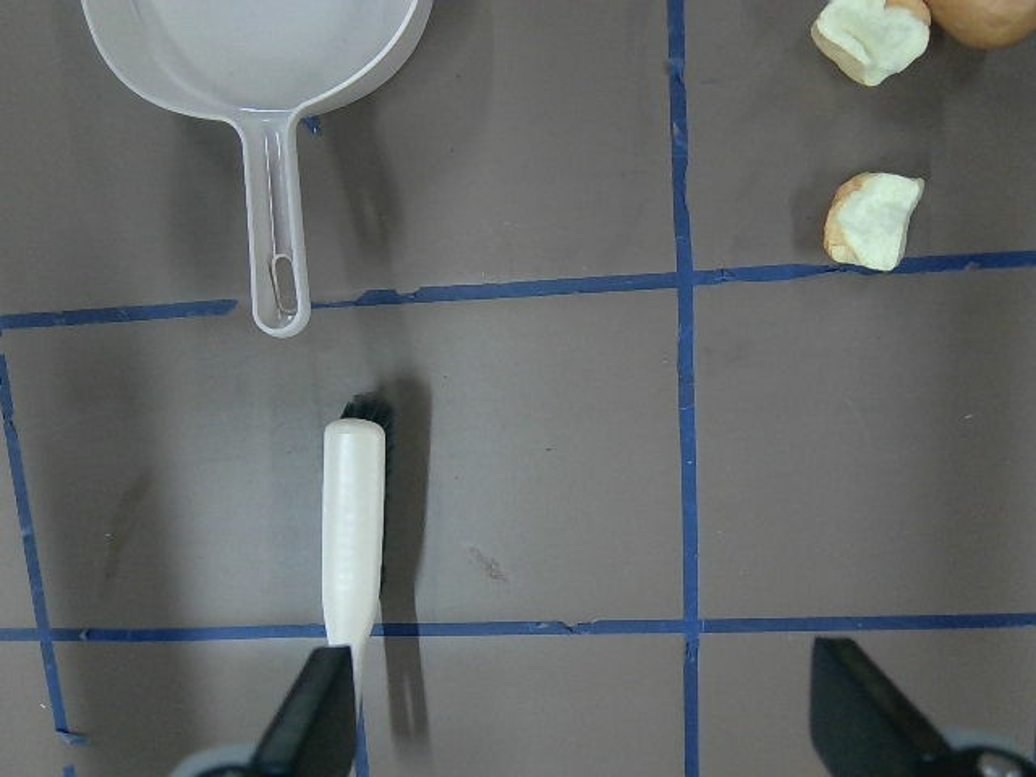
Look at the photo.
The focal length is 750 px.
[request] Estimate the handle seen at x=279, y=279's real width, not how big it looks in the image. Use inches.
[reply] 1.1
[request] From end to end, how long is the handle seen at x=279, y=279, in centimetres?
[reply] 13.3
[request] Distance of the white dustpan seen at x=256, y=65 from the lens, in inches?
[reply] 19.2
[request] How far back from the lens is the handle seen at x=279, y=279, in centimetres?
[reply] 43.5
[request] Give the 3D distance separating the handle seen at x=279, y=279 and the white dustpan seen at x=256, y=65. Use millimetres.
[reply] 159
